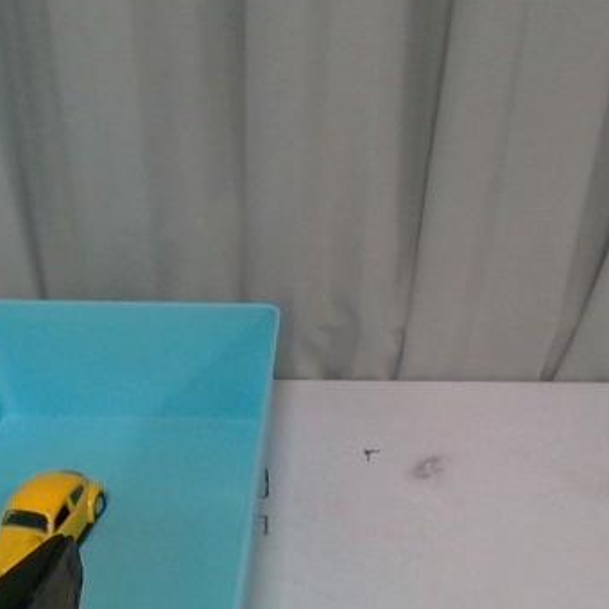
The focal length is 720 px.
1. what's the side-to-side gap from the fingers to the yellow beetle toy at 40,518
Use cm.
15.2 cm left.
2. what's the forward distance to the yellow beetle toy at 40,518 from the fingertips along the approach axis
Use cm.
23.7 cm.
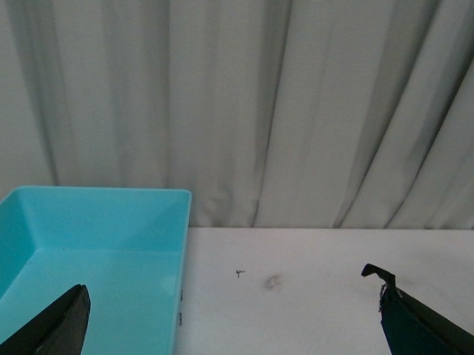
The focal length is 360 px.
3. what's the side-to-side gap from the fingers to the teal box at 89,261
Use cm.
15.9 cm left.
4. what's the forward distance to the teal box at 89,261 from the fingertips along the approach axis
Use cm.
32.8 cm.
